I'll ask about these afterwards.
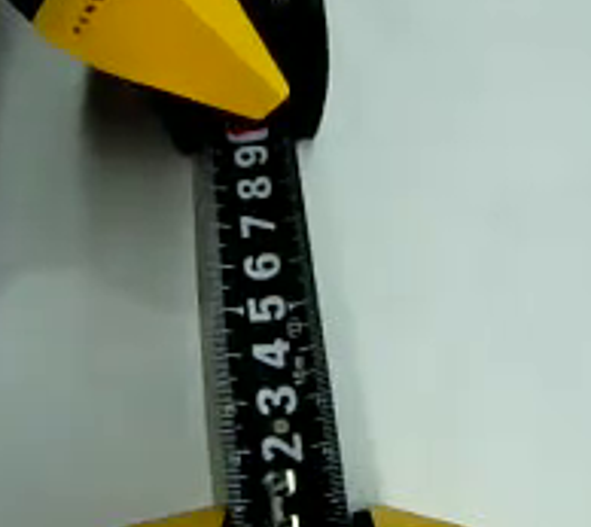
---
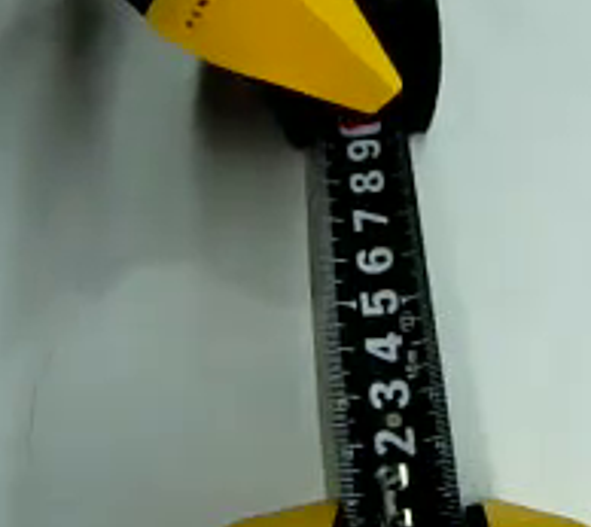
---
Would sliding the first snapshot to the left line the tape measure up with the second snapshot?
no
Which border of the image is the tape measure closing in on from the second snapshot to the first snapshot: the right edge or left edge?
left edge
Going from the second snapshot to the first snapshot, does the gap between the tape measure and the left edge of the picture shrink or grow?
shrink
